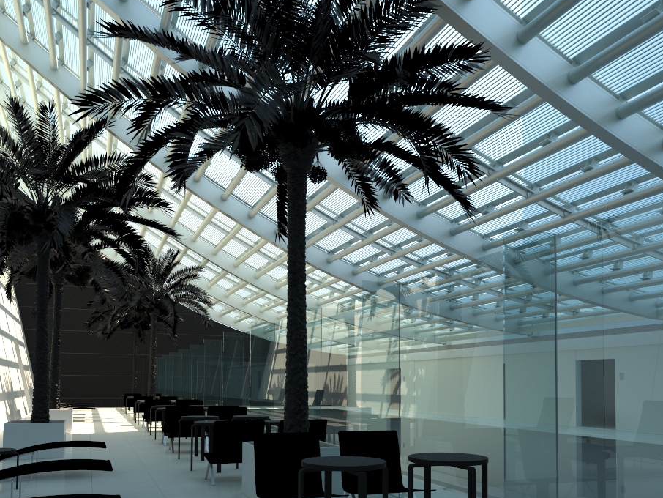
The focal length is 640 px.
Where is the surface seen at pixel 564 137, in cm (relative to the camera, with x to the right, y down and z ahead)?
(378, -178, 1075)

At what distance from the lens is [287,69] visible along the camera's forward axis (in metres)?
7.85

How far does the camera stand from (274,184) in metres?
17.5

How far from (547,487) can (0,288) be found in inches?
1079

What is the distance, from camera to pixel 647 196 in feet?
37.2

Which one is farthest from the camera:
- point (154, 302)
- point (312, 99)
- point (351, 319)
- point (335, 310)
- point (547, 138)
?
point (154, 302)

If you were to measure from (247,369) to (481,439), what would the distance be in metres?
9.87

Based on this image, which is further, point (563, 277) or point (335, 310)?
point (335, 310)

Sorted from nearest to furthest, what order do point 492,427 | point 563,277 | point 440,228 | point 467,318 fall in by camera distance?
point 563,277
point 492,427
point 467,318
point 440,228

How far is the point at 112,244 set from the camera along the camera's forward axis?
45.2 feet

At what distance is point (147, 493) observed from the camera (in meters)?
7.66

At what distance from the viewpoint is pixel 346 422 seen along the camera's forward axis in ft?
30.0

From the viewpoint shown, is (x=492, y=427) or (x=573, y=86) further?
(x=573, y=86)

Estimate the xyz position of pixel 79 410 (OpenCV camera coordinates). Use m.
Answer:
(-12.41, 7.87, 30.66)

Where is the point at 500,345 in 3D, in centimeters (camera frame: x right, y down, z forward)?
(158, 89, 588)

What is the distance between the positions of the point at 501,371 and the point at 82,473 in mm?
6826

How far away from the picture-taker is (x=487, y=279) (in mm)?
6204

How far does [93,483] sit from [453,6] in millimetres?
7999

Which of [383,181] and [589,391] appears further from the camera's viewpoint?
[383,181]

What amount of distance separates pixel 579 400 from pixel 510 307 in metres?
0.90

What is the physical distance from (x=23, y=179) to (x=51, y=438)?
5.05 m

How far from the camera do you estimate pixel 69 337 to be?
115 feet

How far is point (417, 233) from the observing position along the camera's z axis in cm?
1540
